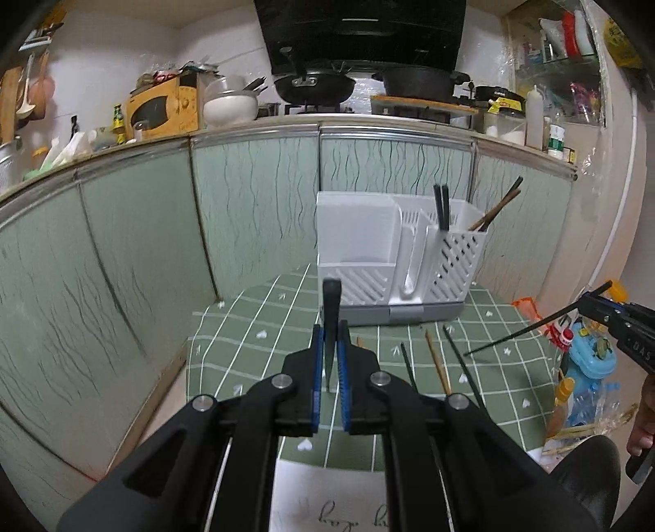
### Is pixel (325, 60) farther from the camera than pixel (479, 331), or is it the other way around?
pixel (325, 60)

### Is pixel (450, 147) farther from the camera than pixel (311, 305), or is it the other way around?
pixel (450, 147)

### Is pixel (495, 441) farther from the camera than pixel (515, 305), or is it the other way around?
pixel (515, 305)

### Roughly how far is pixel (515, 305) from pixel (325, 60) in the actual scene? In mm, please. No need to be exact. Number only.
1139

### What's the camera depth reading for pixel (292, 408)? In mm, please. No need to be exact. Number only.
70

